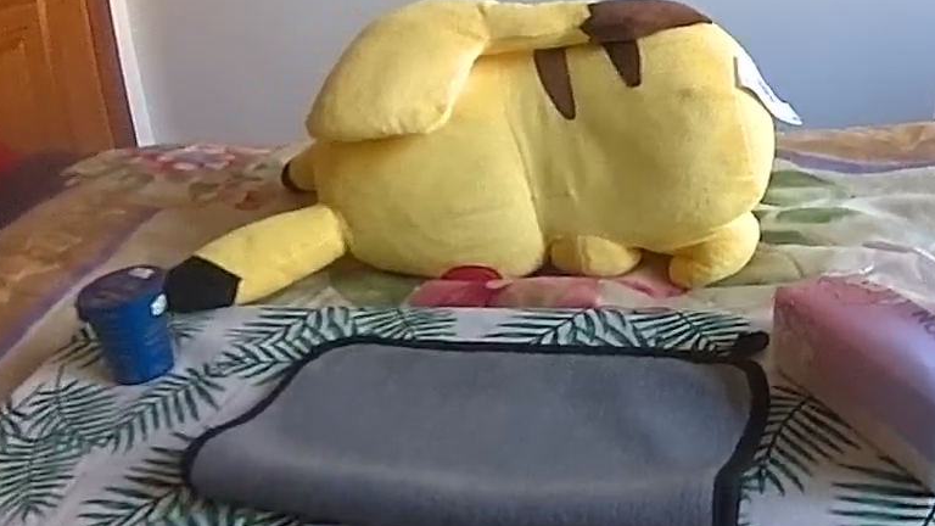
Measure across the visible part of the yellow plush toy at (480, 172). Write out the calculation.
Real size ≈ 21.1 cm
Opposite edges: (472, 1), (485, 267)
Apparent size = √((485 − 472)² + (267 − 1)²) = 266 px
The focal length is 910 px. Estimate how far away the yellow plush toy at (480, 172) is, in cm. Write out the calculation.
Distance = focal length × real size ÷ apparent size = 910 × 21.1 ÷ 266 = 72.2 cm
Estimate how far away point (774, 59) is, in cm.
158.1
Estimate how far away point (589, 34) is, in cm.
66.5
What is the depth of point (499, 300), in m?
0.660
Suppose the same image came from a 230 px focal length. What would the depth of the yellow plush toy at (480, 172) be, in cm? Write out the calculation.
Distance = focal length × real size ÷ apparent size = 230 × 21.1 ÷ 266 = 18.2 cm
